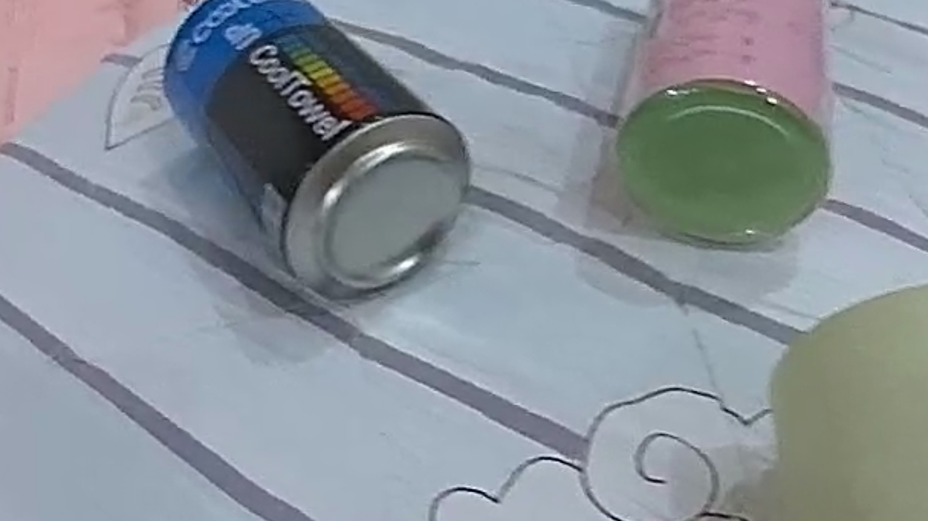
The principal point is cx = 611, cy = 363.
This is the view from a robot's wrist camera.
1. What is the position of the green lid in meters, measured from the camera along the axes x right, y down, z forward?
(0.039, -0.055, 0.279)
